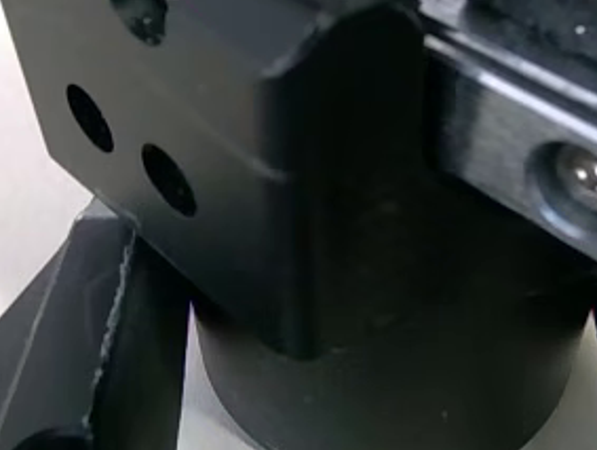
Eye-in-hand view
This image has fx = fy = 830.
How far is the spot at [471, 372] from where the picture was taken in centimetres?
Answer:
7.8 cm.
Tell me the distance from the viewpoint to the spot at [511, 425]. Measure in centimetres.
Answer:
9.0 cm.
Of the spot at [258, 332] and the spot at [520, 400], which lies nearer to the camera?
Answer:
The spot at [258, 332].
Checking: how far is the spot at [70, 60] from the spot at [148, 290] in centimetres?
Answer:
2.0 cm.
